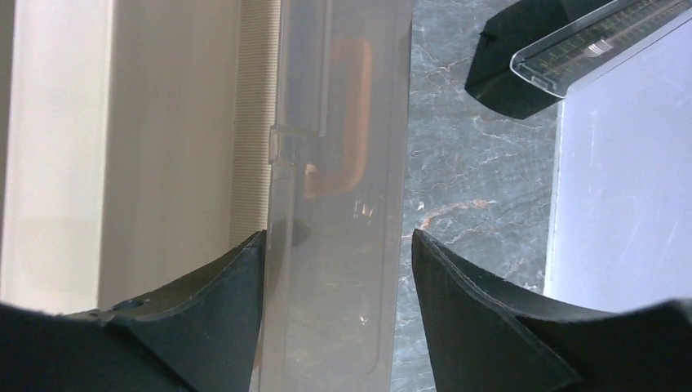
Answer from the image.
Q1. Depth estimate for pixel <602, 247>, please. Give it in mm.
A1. 432 mm.

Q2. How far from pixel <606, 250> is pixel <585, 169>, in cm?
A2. The distance is about 10.8 cm.

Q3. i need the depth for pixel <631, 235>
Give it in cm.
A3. Roughly 40.2 cm from the viewpoint.

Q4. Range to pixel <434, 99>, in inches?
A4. About 15.6 in from the camera.

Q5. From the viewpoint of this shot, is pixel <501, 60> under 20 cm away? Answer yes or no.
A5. no

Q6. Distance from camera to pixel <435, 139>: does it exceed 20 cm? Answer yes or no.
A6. yes

